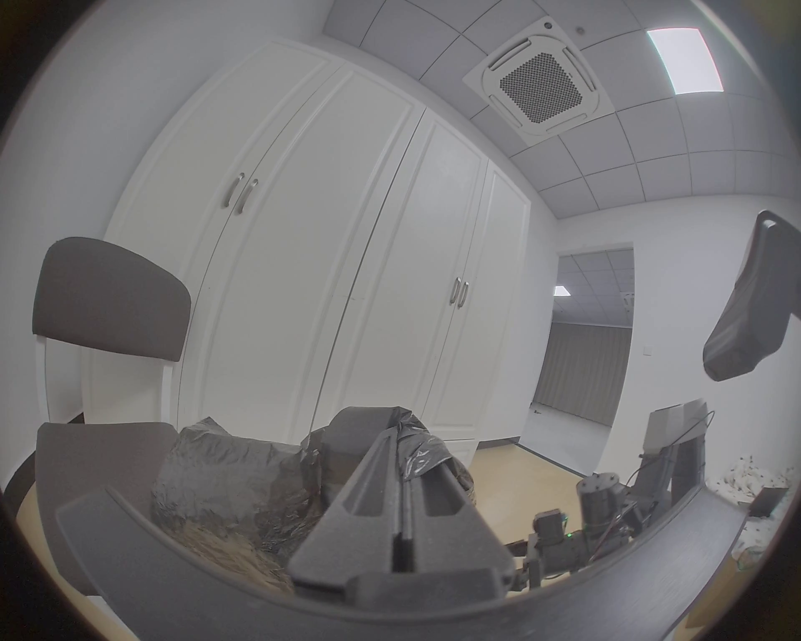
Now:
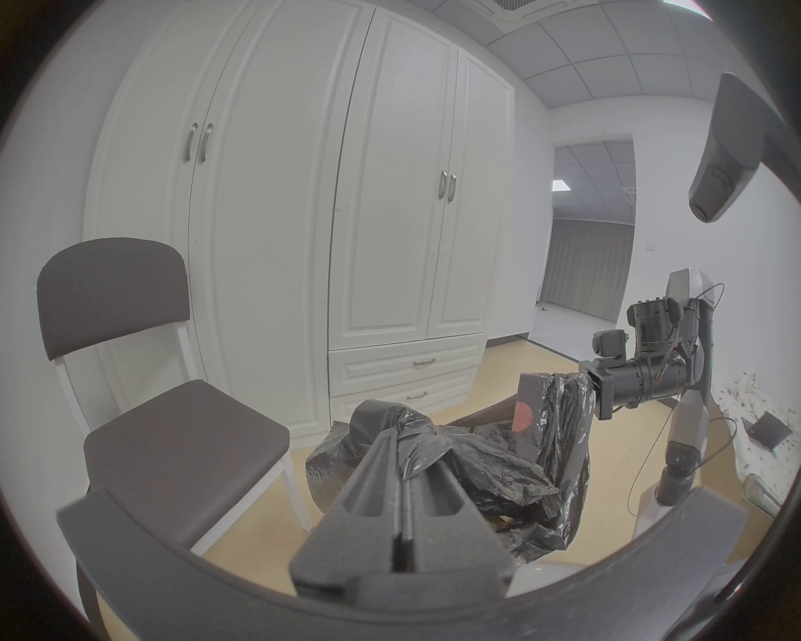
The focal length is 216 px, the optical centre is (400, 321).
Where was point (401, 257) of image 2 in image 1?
[404, 356]
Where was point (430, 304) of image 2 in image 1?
[424, 405]
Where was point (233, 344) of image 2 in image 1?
[214, 400]
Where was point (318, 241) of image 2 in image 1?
[326, 324]
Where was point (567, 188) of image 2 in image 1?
[567, 293]
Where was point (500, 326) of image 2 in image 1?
[491, 429]
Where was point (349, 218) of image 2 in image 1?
[361, 308]
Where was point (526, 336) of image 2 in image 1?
[516, 440]
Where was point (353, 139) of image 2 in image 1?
[381, 234]
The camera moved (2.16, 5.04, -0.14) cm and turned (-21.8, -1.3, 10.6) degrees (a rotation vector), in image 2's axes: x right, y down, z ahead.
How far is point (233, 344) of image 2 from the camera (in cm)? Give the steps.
Same point in image 1: (214, 400)
Lens distortion: too large to triangulate
Estimated depth ≈ 53.7 cm
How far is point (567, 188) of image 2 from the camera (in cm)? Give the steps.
Same point in image 1: (567, 293)
Lens distortion: too large to triangulate
Estimated depth ≈ 344.3 cm
